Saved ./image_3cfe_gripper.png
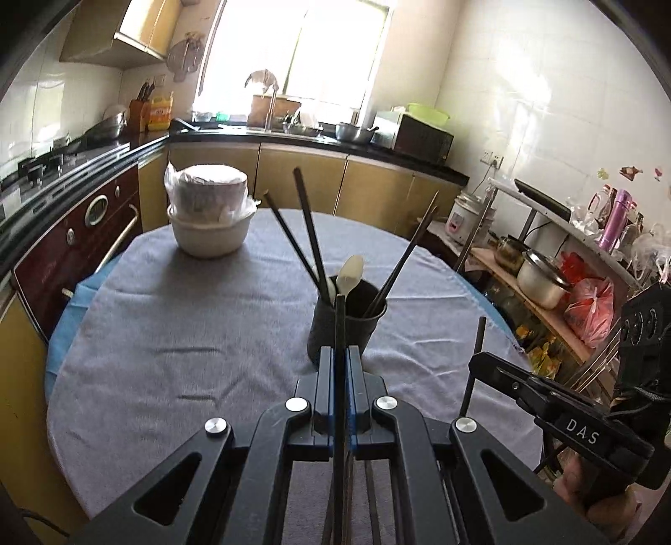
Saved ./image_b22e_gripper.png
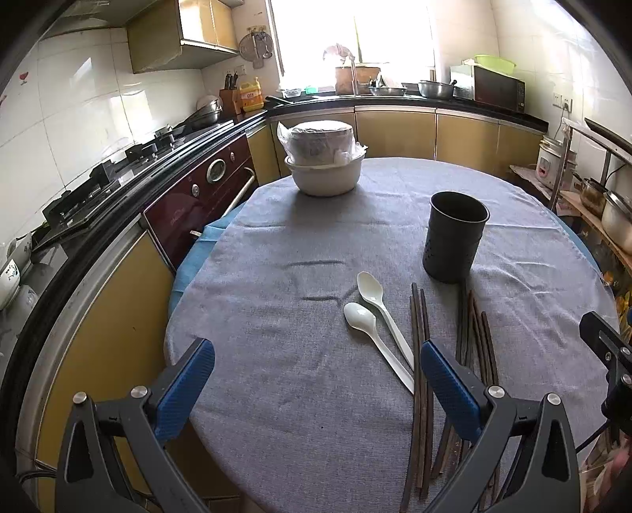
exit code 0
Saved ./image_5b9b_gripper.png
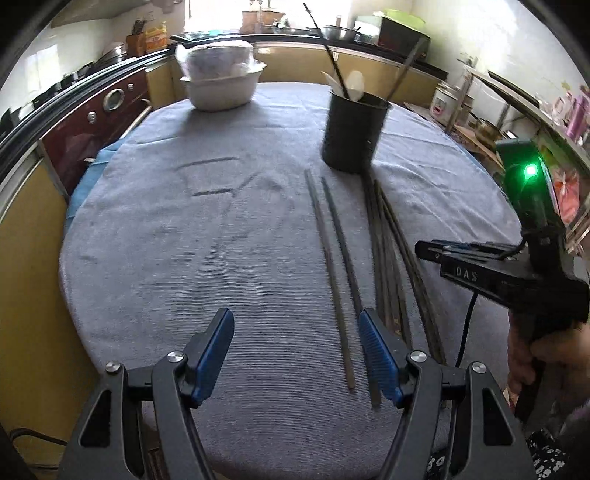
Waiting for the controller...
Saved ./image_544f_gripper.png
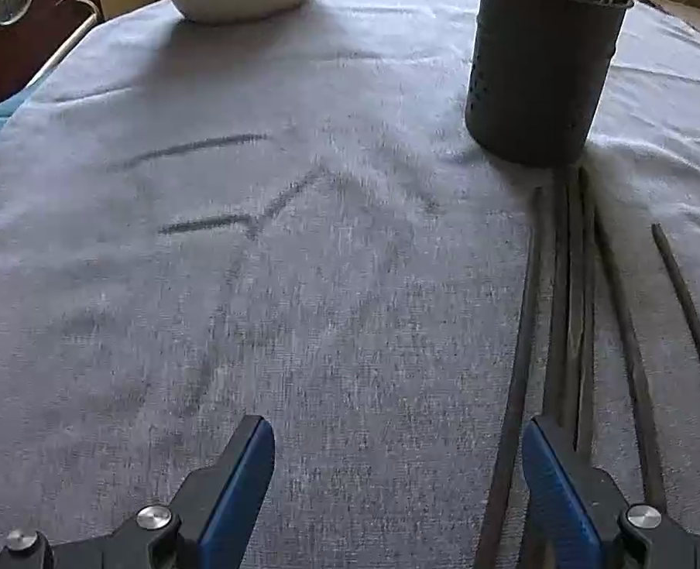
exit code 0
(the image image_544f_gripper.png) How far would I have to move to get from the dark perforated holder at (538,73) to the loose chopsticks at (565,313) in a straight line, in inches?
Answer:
Estimated: 4.6 inches.
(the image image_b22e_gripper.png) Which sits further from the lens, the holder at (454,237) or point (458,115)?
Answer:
Point (458,115).
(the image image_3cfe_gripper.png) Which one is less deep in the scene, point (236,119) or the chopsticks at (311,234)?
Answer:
Closer: the chopsticks at (311,234)
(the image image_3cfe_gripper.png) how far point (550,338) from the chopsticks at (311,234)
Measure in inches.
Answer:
Around 41.5 inches.
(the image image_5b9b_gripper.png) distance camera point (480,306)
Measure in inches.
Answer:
7.2 inches, roughly.
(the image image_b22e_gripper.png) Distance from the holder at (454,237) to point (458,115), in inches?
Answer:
45.2 inches
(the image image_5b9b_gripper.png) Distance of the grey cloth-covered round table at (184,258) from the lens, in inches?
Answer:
7.5 inches from the camera.
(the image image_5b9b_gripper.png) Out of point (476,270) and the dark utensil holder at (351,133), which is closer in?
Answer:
Pretty sure it's point (476,270).
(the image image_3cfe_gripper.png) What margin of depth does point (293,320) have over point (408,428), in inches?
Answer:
12.2 inches farther.
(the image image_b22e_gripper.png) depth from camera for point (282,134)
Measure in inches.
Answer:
18.1 inches, roughly.
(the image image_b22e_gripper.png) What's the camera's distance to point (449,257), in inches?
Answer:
I'd estimate 10.7 inches.
